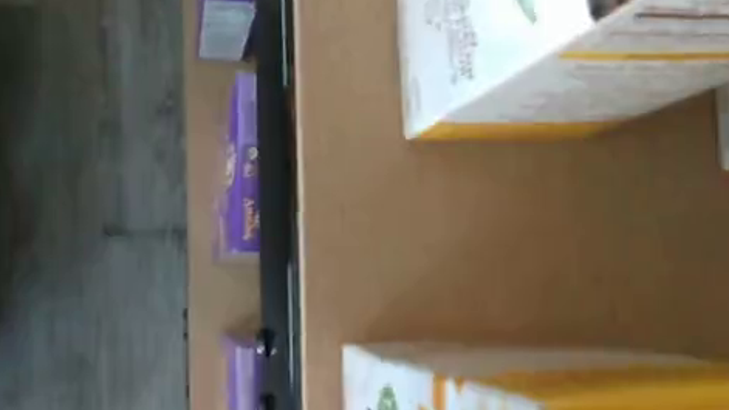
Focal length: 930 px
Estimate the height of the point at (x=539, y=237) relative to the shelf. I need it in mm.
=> Its height is 0 mm.
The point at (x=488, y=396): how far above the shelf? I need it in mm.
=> Its height is 117 mm.
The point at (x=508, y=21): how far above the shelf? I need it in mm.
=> Its height is 81 mm.
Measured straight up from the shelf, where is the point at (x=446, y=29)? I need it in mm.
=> Its height is 45 mm.
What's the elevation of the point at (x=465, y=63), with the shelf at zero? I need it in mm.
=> Its height is 55 mm.
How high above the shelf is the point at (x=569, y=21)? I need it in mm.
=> It's 105 mm up.
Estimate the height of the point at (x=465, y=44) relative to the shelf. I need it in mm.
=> It's 56 mm up.
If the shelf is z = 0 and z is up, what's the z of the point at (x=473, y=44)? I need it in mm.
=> Its height is 61 mm.
